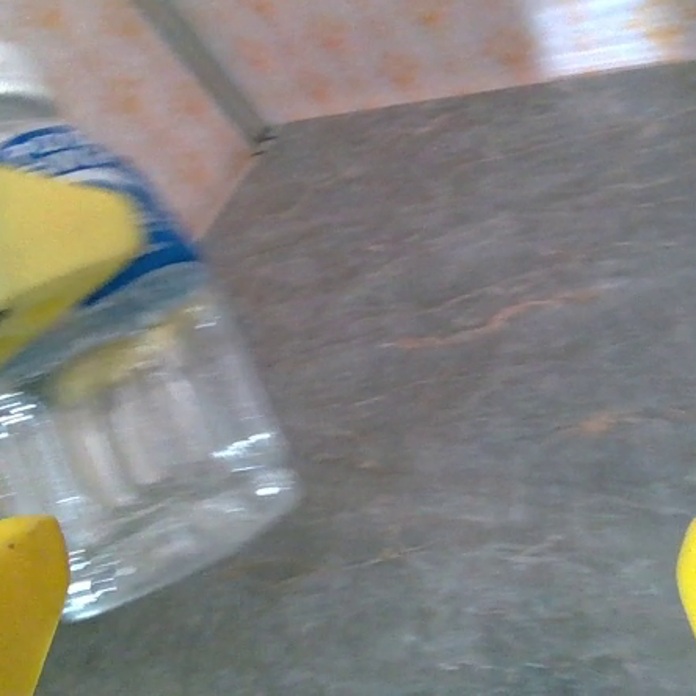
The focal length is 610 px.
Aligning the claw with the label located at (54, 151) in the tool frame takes 3.4 in left and 1.6 in up.
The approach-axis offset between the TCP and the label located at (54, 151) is 3.8 in.
